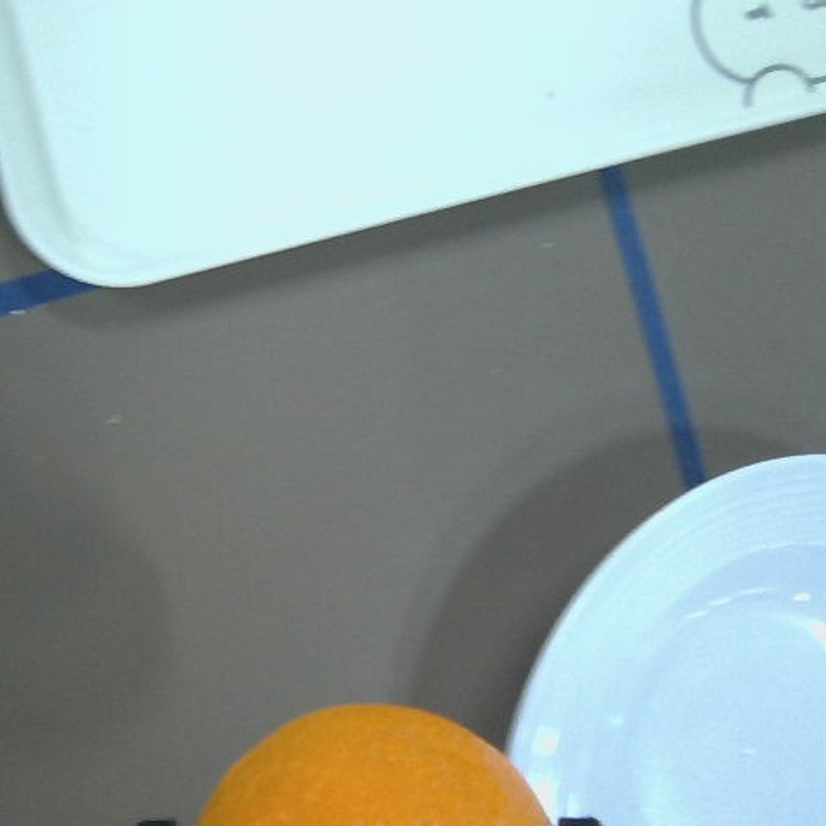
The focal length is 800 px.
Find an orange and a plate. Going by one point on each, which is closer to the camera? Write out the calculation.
Orange: pixel (345, 764), depth ≈ 14.3 cm
Plate: pixel (692, 692), depth ≈ 27.6 cm
Compare the depths: 14.3 < 27.6
Closer to the camera: orange
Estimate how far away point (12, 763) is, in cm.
24.4
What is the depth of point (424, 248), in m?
0.273
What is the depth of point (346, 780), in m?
0.139
